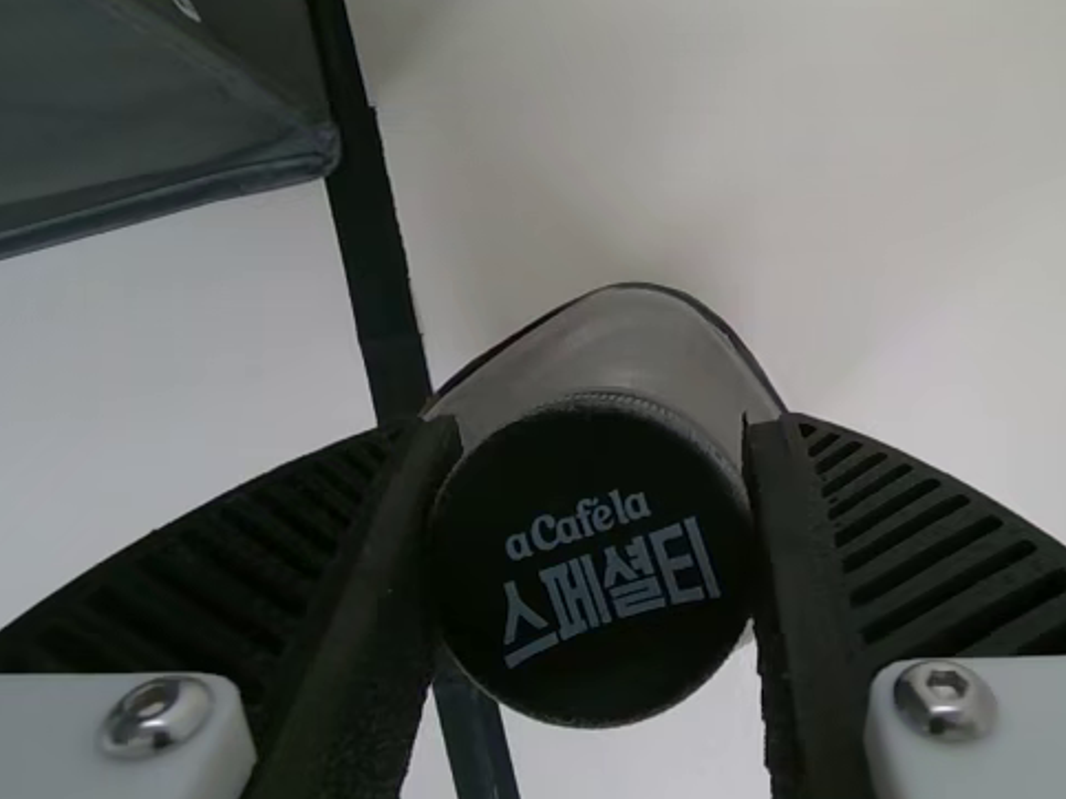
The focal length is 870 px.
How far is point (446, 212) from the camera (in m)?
0.267
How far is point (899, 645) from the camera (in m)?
0.074
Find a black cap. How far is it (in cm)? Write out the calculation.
Pixel: (592, 530)
Edge pixels: (590, 396), (590, 725)
Size in pixels = 725 − 396 = 329 px
Real size ≈ 3.9 cm
Depth = focal length × real size / size in pixels = 870 × 3.9 / 329 = 10.3 cm
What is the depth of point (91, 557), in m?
0.263
